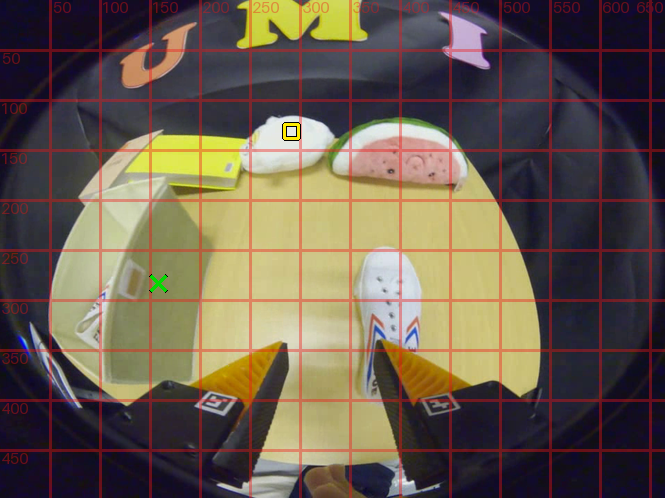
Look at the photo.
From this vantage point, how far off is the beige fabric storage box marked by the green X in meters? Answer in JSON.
{"answer_m": 0.201}

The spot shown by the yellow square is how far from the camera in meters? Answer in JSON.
{"answer_m": 0.377}

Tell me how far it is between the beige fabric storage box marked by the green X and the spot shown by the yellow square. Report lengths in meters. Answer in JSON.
{"answer_m": 0.379}

